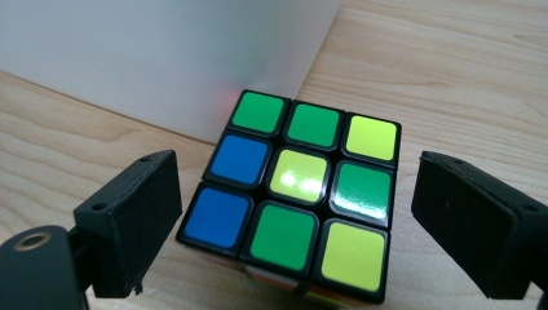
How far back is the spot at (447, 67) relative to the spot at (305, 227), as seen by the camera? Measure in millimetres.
105
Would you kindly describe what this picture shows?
A scrambled puzzle cube with green, blue and yellow squares on its top face sits on a pale wood-grain surface between two dark gripper fingers, with a plain white object behind it.
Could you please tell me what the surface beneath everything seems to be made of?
It seems to be made of light-coloured wood or a wood-effect material.
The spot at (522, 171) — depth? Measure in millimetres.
144
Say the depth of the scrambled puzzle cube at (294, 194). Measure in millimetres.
81
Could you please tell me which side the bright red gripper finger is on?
Neither; both gripper fingers are black.
